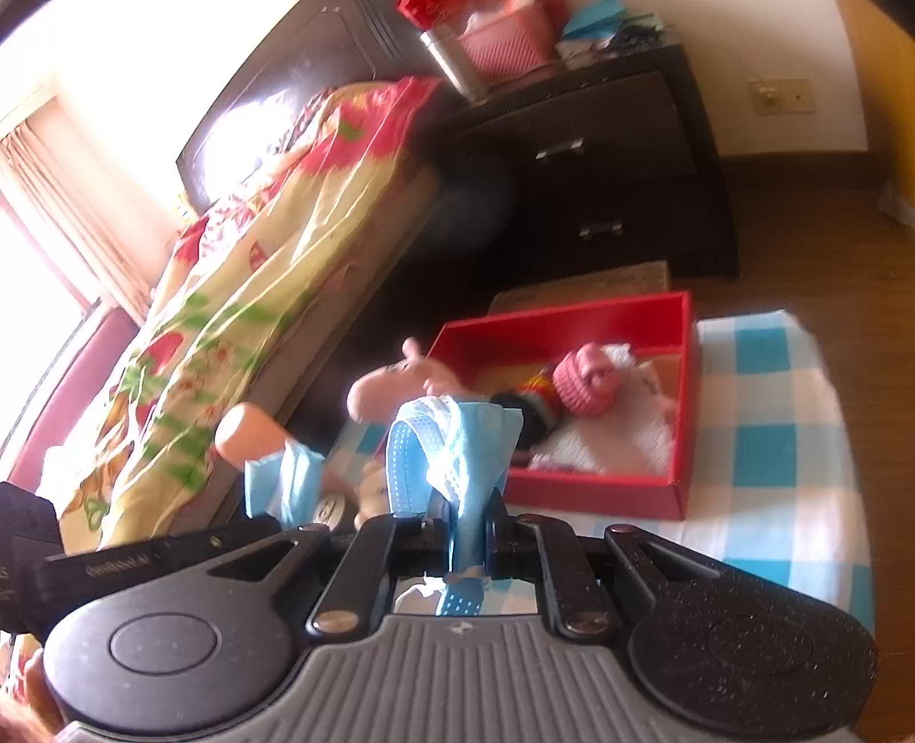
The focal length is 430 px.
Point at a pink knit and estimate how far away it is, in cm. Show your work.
Position in the image: (586, 380)
Edges: (570, 352), (603, 413)
Apparent size = sqrt((603 - 570)**2 + (413 - 352)**2) = 69 px
True size ~ 5.8 cm
Depth = focal length * true size / apparent size = 430 * 5.8 / 69 = 36.1 cm
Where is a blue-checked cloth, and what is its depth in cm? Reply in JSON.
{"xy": [776, 509], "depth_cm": 24.5}
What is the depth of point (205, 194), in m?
1.59
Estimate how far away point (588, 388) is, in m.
0.34
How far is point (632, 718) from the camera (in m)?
0.04
